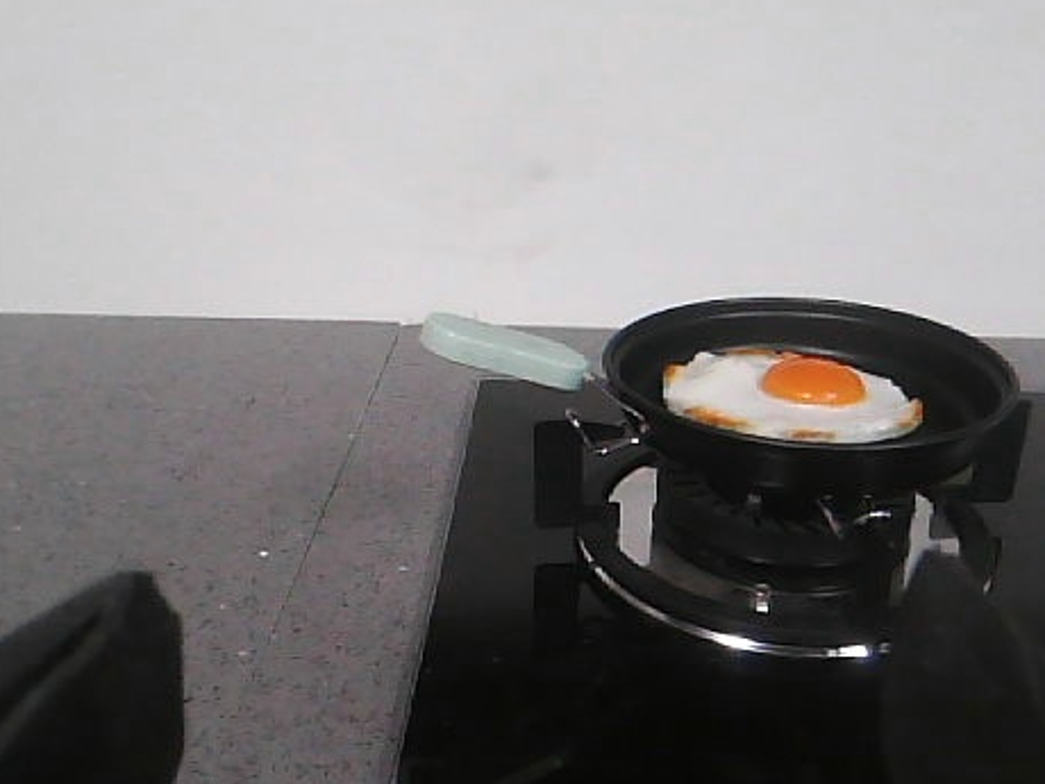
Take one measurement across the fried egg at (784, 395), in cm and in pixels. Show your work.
Physical size ≈ 10.6 cm
Endpoints: (665, 383), (920, 409)
Apparent size = √((920 - 665)² + (409 - 383)²) = 256 px
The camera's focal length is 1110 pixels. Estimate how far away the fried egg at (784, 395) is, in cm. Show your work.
Distance from the camera = focal length × physical size / apparent size = 1110 × 10.6 / 256 = 46.0 cm
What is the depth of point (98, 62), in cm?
66.8
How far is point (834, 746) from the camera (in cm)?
37.9
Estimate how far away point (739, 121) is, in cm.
68.3
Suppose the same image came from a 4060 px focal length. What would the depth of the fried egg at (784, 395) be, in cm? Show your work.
Distance from the camera = focal length × physical size / apparent size = 4060 × 10.6 / 256 = 168.1 cm
